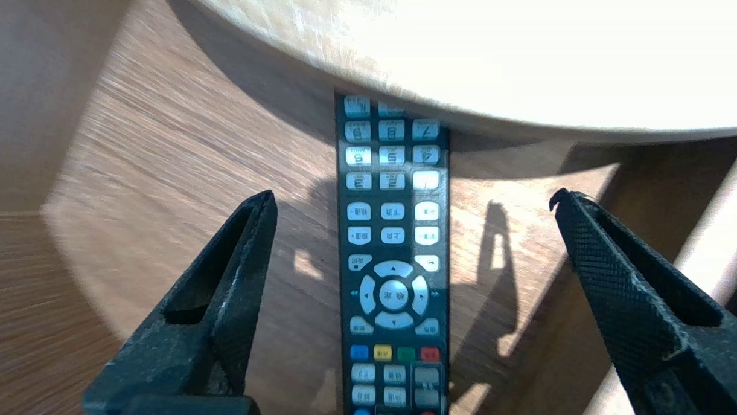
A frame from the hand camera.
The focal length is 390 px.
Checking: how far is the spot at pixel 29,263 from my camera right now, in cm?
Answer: 18.7 cm
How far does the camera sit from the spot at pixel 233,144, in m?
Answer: 0.193 m
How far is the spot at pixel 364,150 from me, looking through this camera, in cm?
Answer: 16.5 cm
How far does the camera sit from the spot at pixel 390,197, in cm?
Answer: 16.5 cm
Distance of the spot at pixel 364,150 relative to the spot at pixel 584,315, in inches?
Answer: 4.4 in
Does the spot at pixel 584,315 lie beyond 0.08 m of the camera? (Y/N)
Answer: Y
